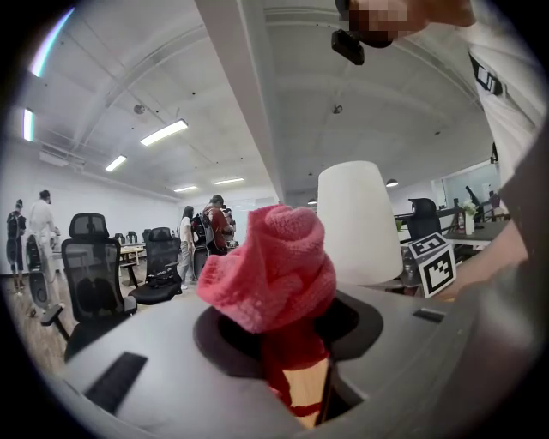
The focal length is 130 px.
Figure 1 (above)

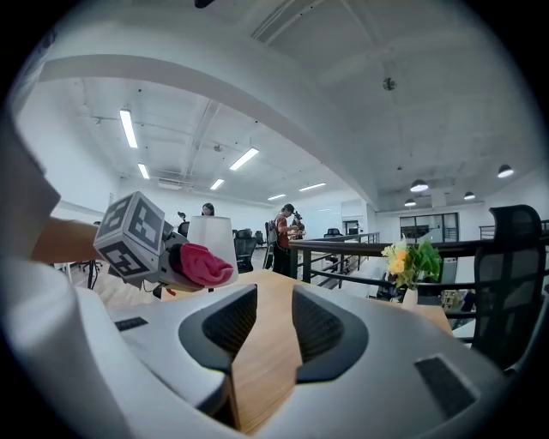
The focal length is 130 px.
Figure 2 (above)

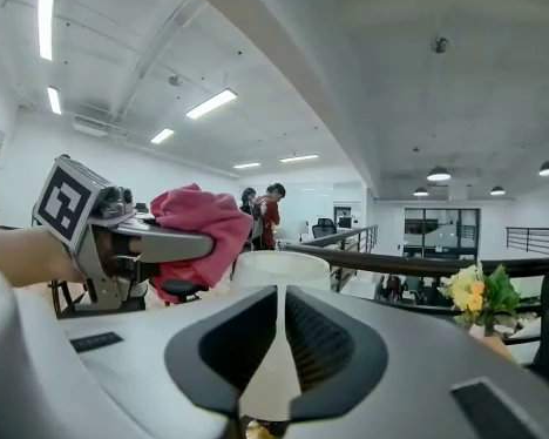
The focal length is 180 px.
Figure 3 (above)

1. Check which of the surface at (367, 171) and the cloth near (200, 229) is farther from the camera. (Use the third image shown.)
surface at (367, 171)
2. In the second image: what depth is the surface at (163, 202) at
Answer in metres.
4.23
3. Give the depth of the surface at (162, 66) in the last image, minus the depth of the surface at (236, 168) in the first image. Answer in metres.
-2.75
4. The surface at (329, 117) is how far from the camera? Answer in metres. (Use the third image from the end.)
2.59
